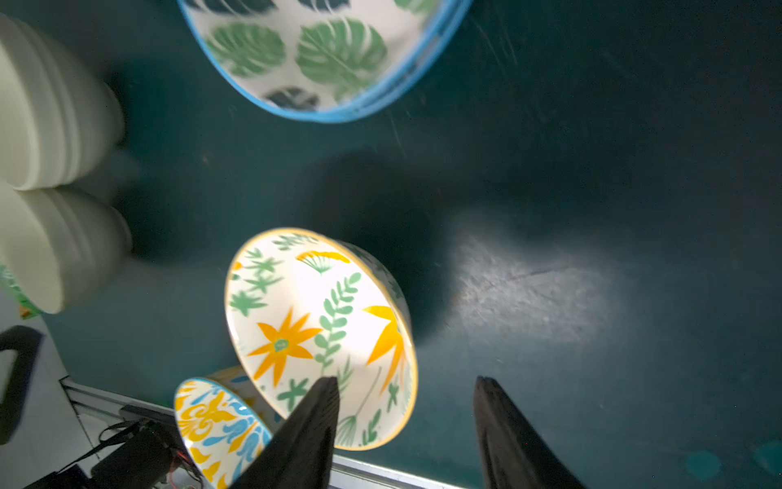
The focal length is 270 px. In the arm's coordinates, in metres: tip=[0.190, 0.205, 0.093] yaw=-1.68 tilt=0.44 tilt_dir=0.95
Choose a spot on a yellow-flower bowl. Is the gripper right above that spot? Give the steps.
Yellow-flower bowl: pixel (316, 331)
Going straight down, the gripper lands at: (448, 292)
Offset right in the picture ~ -0.084 m
Offset up in the picture ~ -0.030 m
Picture right, in the arm's axes = (cos(yaw), sin(yaw)) = (cos(-1.68), sin(-1.68)) = (-0.109, -0.994)
Picture up, in the arm's axes = (-sin(yaw), cos(yaw)) = (0.994, -0.109)
Move = offset right * picture right + offset up * picture up = -0.084 * (-0.109, -0.994) + (-0.030) * (0.994, -0.109) = (-0.021, 0.087) m
Target = tip + move = (0.190, 0.205) + (-0.021, 0.087) = (0.169, 0.292) m
Length of the move = sqrt((-0.021)**2 + 0.087**2) = 0.089 m
Lined up (within 0.02 m)? 0.089 >= 0.02, so no
